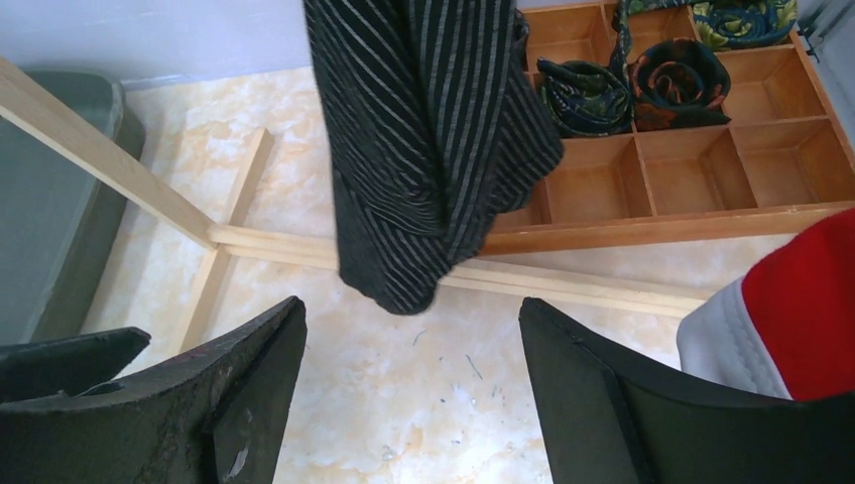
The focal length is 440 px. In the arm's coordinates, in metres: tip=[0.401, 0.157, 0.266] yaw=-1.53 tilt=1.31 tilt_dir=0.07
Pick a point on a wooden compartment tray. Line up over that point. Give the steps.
Wooden compartment tray: at (767, 163)
Going straight down, the gripper lands at: (455, 393)
Gap right in the picture ~ 0.306 m
Gap up in the picture ~ 0.202 m
Picture right, in the arm's axes = (cos(yaw), sin(yaw)) = (cos(-1.53), sin(-1.53)) = (0.041, -0.999)
Picture up, in the arm's axes = (-sin(yaw), cos(yaw)) = (0.999, 0.041)
Move = gap right * picture right + gap up * picture up = 0.306 * (0.041, -0.999) + 0.202 * (0.999, 0.041) = (0.214, -0.297) m
New position = tip + move = (0.401, 0.157) + (0.214, -0.297) = (0.615, -0.140) m
Length of the move = sqrt(0.214**2 + (-0.297)**2) = 0.366 m
Already lined up (within 0.02 m)? 0.366 >= 0.02, so no
